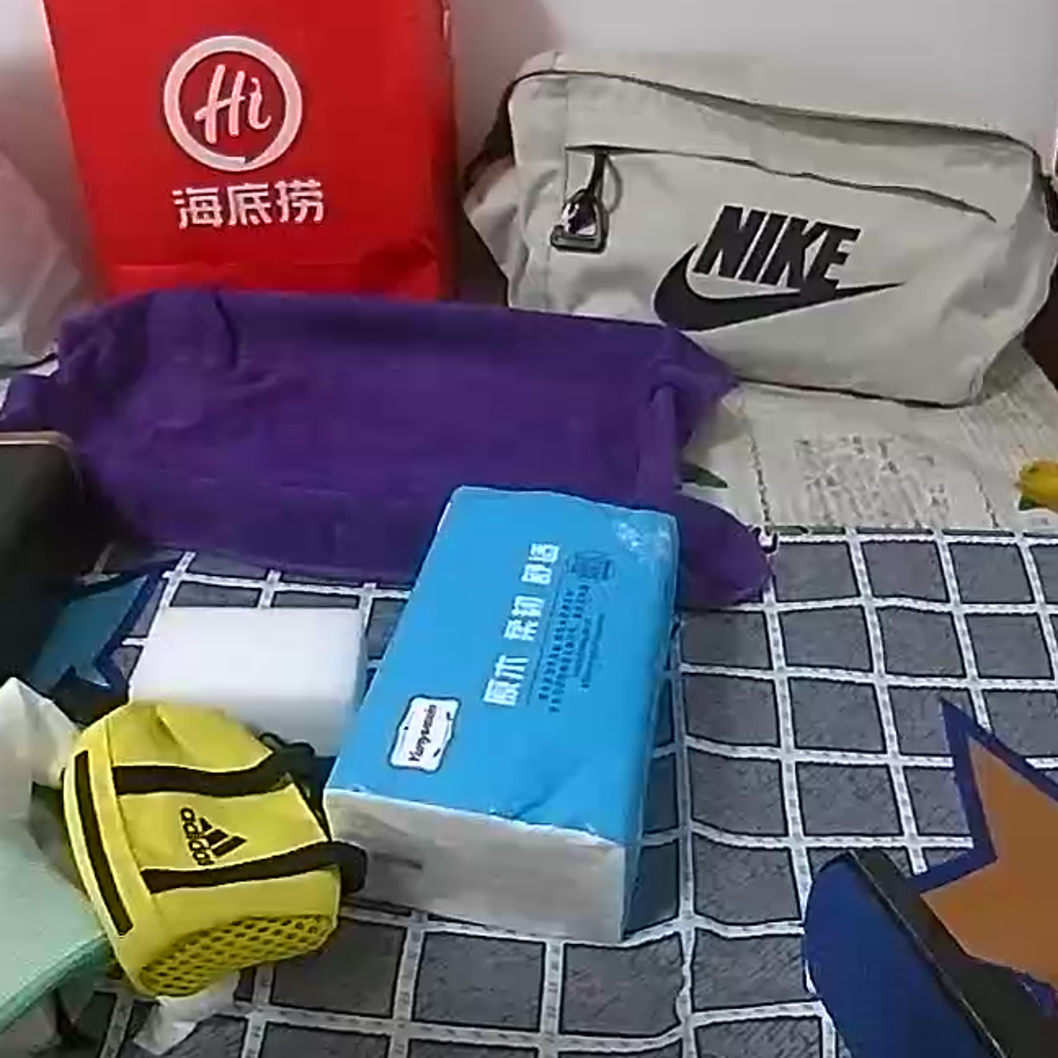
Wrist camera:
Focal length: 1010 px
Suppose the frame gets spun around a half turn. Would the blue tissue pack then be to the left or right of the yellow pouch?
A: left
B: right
A
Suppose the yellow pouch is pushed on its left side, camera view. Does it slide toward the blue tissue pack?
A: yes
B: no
A
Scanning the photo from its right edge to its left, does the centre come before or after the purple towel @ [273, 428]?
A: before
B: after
A
